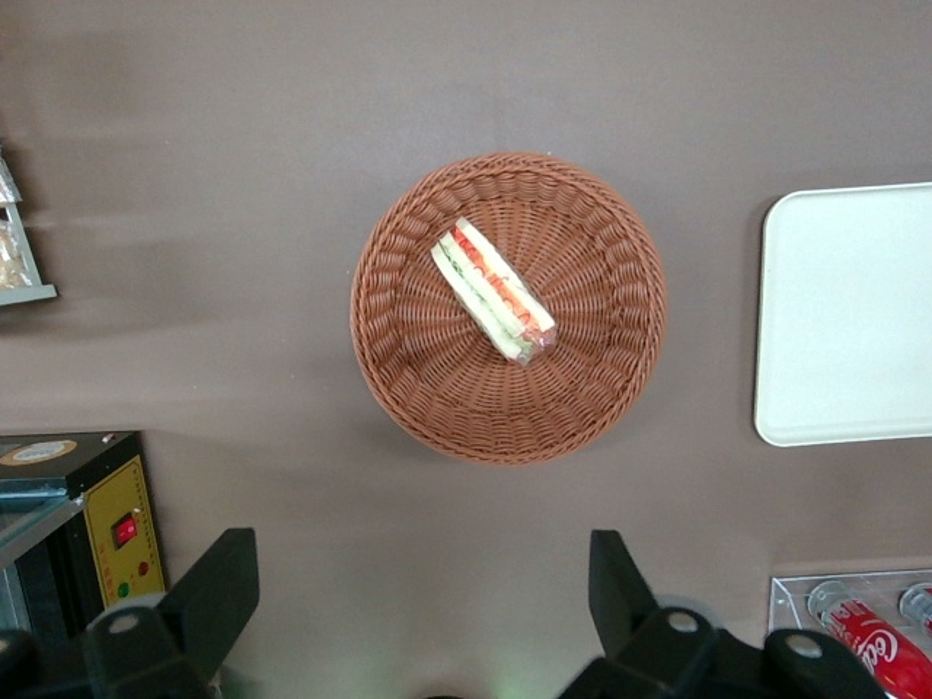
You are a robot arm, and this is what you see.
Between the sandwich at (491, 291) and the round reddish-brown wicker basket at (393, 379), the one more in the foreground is the sandwich.
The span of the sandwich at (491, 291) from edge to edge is 5.1 cm.
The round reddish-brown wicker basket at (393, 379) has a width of 29.1 cm.
